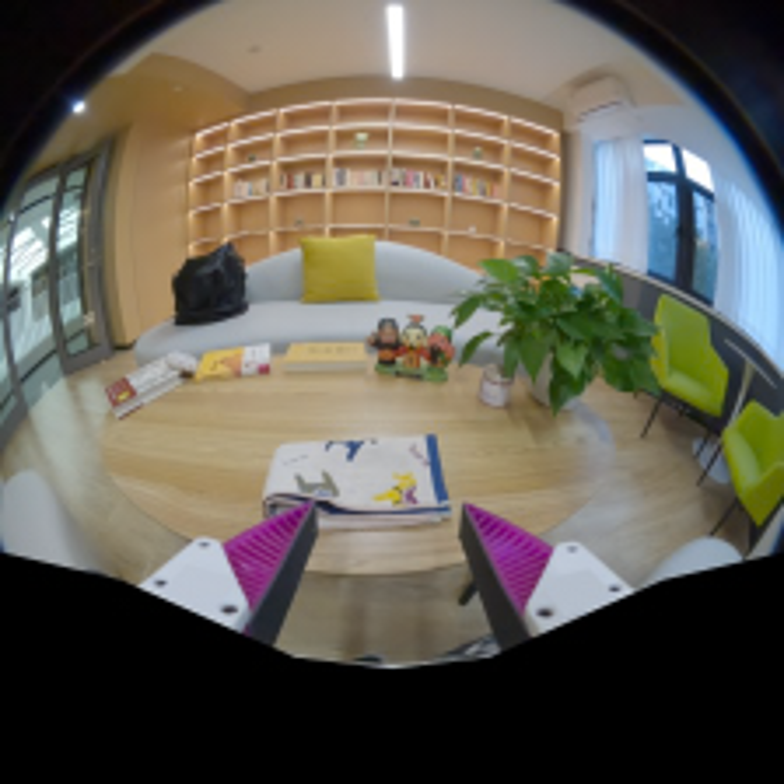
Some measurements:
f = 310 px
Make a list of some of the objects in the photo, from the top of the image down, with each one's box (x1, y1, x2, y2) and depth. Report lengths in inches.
wooden bookshelf: [189, 98, 560, 270]; 96.1 in
yellow pillow: [301, 234, 378, 304]; 58.1 in
black backpack: [172, 242, 248, 326]; 42.7 in
light gray sofa: [133, 242, 497, 364]; 63.9 in
green potted plant: [452, 252, 658, 413]; 17.5 in
colorful cartoon figurine: [396, 315, 430, 378]; 28.6 in
colorful cartoon figurine: [368, 318, 402, 374]; 27.9 in
colorful cartoon figurine: [424, 326, 455, 382]; 27.1 in
yellow white book: [284, 343, 368, 371]; 29.2 in
small white jar: [480, 364, 514, 406]; 24.4 in
folded white cloth: [262, 434, 452, 528]; 15.8 in

